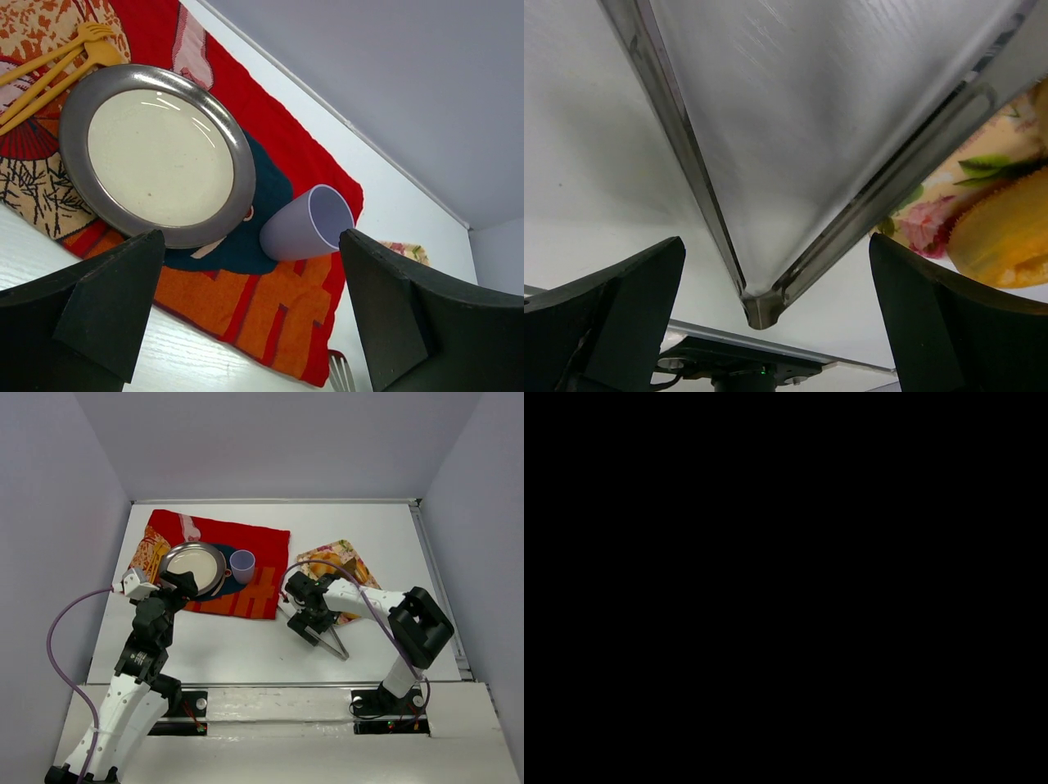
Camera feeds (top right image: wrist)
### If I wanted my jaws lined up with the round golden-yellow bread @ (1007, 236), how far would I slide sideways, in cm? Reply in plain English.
Close to 9.9 centimeters to the right.

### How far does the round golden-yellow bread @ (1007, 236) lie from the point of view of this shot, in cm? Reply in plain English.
About 13.7 centimeters from the camera.

